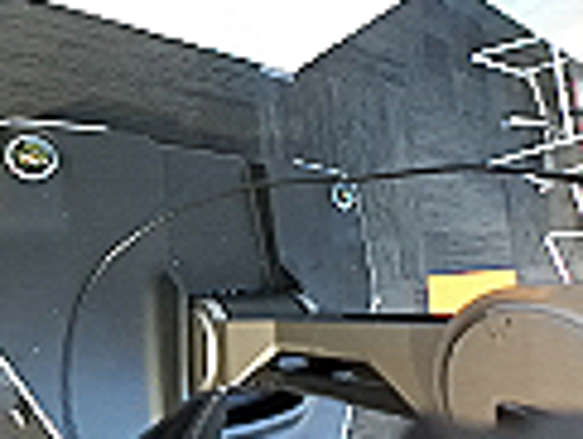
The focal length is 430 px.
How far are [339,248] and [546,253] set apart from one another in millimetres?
1664

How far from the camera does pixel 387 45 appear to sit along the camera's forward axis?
1568mm

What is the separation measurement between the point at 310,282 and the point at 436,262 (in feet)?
2.990

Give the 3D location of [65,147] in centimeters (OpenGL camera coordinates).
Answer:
(-30.1, 9.6, -56.7)

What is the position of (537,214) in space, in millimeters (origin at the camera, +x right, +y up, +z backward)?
(1161, 22, -2075)

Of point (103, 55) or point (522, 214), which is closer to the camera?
point (103, 55)

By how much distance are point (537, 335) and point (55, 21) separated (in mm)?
970

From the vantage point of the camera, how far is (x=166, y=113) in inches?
38.34

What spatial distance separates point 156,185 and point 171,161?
0.300 ft

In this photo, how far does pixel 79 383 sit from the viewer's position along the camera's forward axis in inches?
19.63

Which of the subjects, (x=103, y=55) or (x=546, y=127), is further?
(x=546, y=127)

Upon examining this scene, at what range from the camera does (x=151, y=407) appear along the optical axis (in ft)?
1.772

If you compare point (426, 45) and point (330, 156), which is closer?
point (330, 156)

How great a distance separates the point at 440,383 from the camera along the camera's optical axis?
0.282 meters

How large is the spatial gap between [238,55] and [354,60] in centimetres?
46.9

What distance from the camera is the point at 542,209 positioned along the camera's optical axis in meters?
2.112

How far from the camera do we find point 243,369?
0.494 m

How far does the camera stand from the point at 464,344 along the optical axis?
267 millimetres

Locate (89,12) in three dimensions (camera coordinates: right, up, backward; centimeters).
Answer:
(-42.4, 43.4, -89.8)

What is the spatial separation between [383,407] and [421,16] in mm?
1751

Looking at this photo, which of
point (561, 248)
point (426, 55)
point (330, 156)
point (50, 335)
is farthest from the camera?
point (561, 248)

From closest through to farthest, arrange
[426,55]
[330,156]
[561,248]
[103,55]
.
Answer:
[103,55], [330,156], [426,55], [561,248]

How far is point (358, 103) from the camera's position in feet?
4.643
